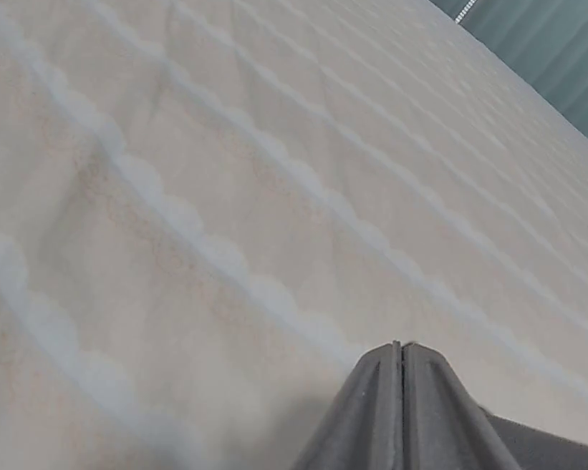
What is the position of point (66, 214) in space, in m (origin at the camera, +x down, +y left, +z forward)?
(-0.006, 0.100, 0.159)

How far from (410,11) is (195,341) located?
817 millimetres

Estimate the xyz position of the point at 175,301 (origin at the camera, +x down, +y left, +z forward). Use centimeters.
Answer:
(2.9, 5.1, 16.3)

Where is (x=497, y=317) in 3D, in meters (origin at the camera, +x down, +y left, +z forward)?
(0.065, -0.140, 0.240)

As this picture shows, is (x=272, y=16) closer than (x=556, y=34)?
Yes

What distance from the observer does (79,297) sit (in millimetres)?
145

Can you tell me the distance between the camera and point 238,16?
12.95 inches

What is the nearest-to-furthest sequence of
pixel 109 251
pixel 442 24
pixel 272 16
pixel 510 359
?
1. pixel 109 251
2. pixel 510 359
3. pixel 272 16
4. pixel 442 24

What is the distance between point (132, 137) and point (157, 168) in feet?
0.078

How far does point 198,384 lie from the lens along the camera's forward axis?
0.484ft

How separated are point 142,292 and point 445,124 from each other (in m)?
0.366

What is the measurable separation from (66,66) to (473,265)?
0.308 meters

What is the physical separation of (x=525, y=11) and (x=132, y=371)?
5.161 ft

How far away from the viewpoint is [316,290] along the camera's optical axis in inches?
7.74

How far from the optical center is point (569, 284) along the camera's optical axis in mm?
307

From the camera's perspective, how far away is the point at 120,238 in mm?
166

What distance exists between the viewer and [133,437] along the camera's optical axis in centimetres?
12.7

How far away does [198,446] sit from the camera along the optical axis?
13.4 centimetres

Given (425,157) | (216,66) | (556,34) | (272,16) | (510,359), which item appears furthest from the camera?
(556,34)

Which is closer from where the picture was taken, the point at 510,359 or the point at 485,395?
the point at 485,395

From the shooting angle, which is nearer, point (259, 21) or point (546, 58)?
point (259, 21)

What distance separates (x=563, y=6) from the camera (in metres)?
0.961

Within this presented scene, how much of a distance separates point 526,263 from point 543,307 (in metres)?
0.046
